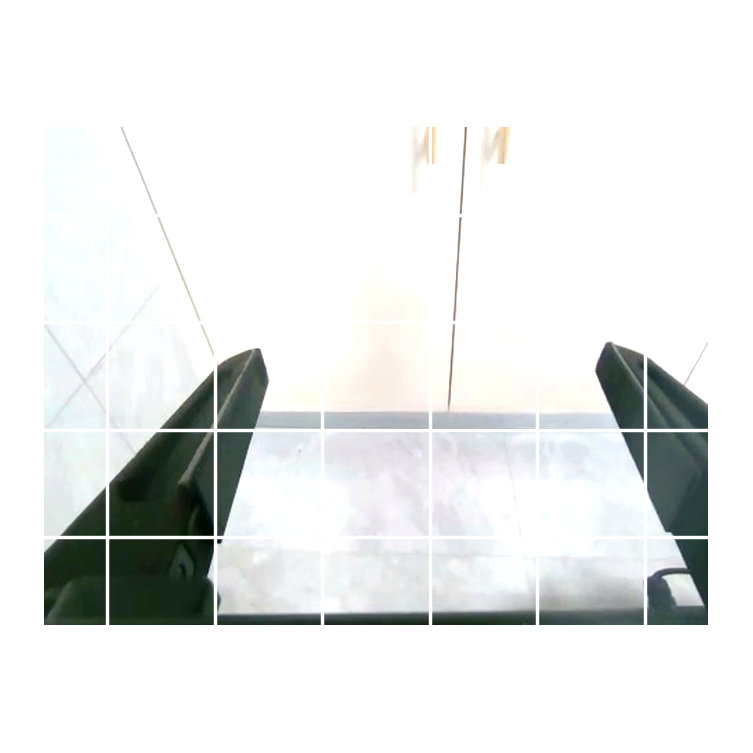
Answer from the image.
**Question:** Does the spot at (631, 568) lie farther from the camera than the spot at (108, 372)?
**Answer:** yes

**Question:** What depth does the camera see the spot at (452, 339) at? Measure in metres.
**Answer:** 0.743

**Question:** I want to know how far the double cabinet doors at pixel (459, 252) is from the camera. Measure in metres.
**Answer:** 0.628

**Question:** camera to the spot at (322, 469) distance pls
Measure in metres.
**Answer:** 0.950

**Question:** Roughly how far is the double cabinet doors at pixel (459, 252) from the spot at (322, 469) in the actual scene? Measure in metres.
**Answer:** 0.539

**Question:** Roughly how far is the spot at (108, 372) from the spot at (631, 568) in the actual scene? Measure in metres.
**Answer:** 0.857

